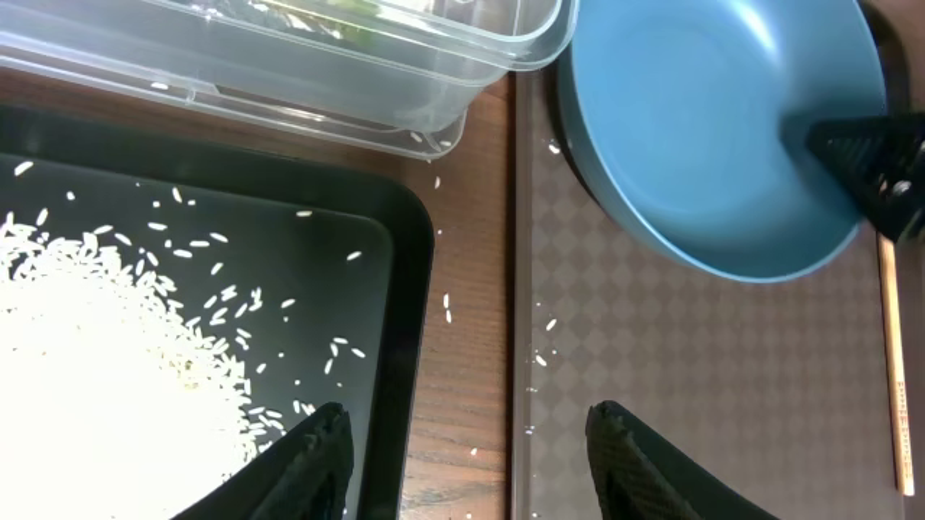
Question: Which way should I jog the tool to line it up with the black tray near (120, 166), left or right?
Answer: left

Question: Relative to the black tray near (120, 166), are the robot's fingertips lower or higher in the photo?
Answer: lower

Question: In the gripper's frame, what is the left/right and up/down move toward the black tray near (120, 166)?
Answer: left: 14.0 centimeters; up: 2.3 centimeters

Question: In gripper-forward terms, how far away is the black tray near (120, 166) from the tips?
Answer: 11.6 centimeters

